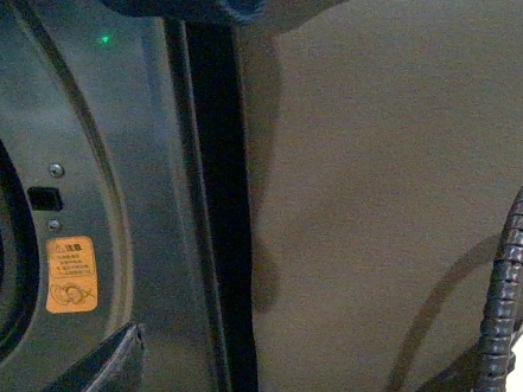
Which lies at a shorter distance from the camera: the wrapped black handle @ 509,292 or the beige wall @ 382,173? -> the wrapped black handle
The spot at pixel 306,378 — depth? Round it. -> around 13 in
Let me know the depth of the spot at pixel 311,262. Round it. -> around 12 in
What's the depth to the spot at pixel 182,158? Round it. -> around 10 in
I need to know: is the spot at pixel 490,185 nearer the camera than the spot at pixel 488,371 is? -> no
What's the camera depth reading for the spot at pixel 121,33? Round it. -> around 9 in
